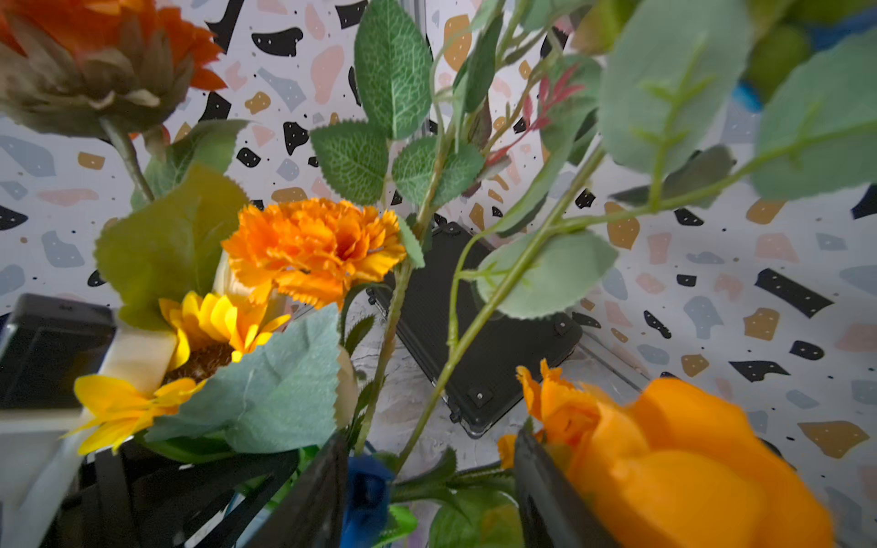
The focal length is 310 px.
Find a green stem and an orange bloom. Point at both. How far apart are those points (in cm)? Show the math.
Green stem: at (120, 139), depth ≈ 13.8 cm
Orange bloom: at (315, 246), depth ≈ 11.8 cm
Difference across the image ≈ 10.6 cm
Depth difference = 13.8 − 11.8 = 2.0 cm
Distance = √(difference across the image² + depth difference²) = √(10.6² + 2.0²) = 10.8 cm
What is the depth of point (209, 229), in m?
0.13
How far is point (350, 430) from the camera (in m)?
0.16
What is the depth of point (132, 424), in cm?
11.4
